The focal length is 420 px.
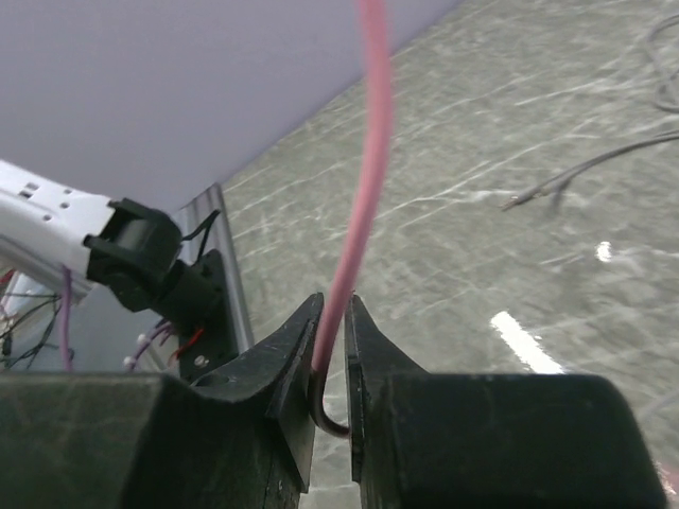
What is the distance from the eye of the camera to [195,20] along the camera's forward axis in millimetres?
579

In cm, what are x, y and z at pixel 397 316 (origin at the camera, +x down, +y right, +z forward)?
(5.4, 4.2, 35.2)

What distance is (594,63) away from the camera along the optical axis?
42.2cm

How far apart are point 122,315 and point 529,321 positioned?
0.553 meters

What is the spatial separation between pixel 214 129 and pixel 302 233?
292 millimetres

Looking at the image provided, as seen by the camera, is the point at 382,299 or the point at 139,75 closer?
the point at 382,299

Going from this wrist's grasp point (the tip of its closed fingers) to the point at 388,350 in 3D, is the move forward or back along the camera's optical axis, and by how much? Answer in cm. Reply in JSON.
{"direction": "back", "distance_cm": 5.5}

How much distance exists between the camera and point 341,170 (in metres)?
0.544

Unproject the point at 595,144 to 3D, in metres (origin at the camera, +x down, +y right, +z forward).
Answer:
(-0.093, 0.215, 0.357)

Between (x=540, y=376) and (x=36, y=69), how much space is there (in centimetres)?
71.5

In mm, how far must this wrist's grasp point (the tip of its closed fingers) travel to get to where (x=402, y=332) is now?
203

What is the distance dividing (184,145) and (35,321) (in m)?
0.424

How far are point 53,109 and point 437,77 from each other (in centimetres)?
53.7

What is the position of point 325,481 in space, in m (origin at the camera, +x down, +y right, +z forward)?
(0.163, -0.016, 0.294)

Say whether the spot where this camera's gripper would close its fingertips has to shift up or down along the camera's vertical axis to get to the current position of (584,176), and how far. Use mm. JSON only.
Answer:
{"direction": "up", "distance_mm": 81}

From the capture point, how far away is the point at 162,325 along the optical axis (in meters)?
0.519

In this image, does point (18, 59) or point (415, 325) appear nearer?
point (415, 325)

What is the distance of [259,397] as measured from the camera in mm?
63

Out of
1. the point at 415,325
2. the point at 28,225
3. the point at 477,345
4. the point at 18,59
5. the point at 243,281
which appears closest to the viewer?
the point at 477,345

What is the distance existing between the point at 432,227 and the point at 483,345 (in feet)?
0.440

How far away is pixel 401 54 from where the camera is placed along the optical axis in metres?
0.670

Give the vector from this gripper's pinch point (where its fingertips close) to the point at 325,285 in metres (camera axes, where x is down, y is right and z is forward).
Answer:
(0.015, -0.017, 0.272)

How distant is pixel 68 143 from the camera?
609 millimetres

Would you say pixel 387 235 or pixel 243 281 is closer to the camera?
pixel 387 235

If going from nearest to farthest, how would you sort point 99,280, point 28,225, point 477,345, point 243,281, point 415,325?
point 477,345
point 415,325
point 28,225
point 99,280
point 243,281

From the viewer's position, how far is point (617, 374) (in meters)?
0.244

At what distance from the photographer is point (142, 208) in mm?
401
